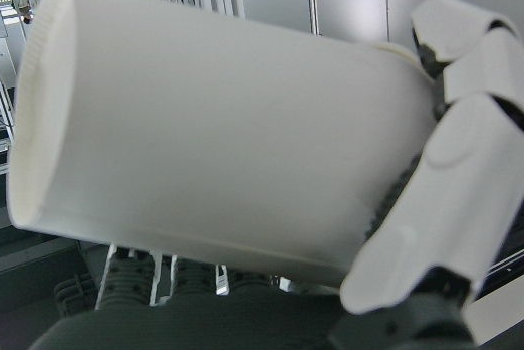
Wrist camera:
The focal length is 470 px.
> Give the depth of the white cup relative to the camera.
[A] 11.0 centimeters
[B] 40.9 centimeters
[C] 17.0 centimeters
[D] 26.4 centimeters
A
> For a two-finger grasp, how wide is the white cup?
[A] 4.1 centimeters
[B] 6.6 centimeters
B
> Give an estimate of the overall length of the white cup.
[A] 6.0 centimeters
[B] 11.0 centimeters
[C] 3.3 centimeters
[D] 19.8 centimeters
B
